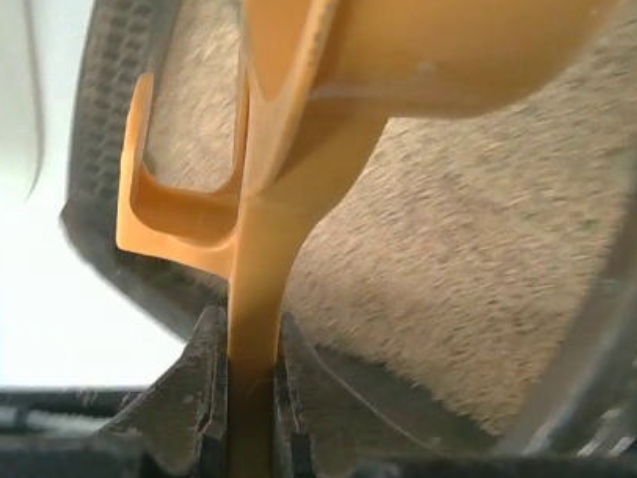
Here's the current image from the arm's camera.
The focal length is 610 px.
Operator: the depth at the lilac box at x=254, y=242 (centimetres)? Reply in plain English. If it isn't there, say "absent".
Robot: absent
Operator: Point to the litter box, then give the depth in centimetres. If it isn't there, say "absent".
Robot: x=491, y=265, 31.4 centimeters
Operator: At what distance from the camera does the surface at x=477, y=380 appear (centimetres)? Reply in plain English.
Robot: I'd say 32.2 centimeters.
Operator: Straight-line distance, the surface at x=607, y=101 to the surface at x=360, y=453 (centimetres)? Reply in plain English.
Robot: roughly 24.9 centimeters
